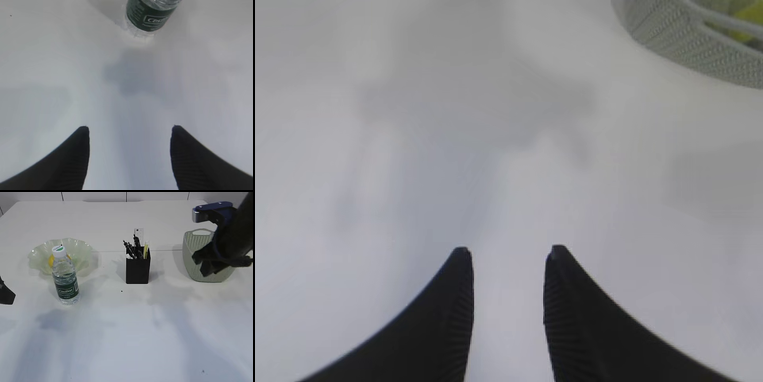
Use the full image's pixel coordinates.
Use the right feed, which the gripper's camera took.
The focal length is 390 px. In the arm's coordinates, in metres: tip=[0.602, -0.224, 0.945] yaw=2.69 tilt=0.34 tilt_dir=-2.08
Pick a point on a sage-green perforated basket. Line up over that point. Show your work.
Sage-green perforated basket: at (685, 35)
Spot straight below the gripper: (498, 192)
Gap right in the picture ≈ 0.106 m
Gap up in the picture ≈ 0.097 m
Picture right, in the arm's axes = (cos(yaw), sin(yaw)) = (cos(2.69), sin(2.69)) = (-0.900, 0.436)
Picture up, in the arm's axes = (-sin(yaw), cos(yaw)) = (-0.436, -0.900)
Move = gap right × picture right + gap up × picture up = 0.106 × (-0.900, 0.436) + 0.097 × (-0.436, -0.900) = (-0.138, -0.041) m
New position = tip + move = (0.602, -0.224) + (-0.138, -0.041) = (0.464, -0.265) m
Length of the move = √((-0.138)² + (-0.041)²) = 0.144 m
Lined up to begin with (within 0.02 m)? 0.144 ≥ 0.02, so no
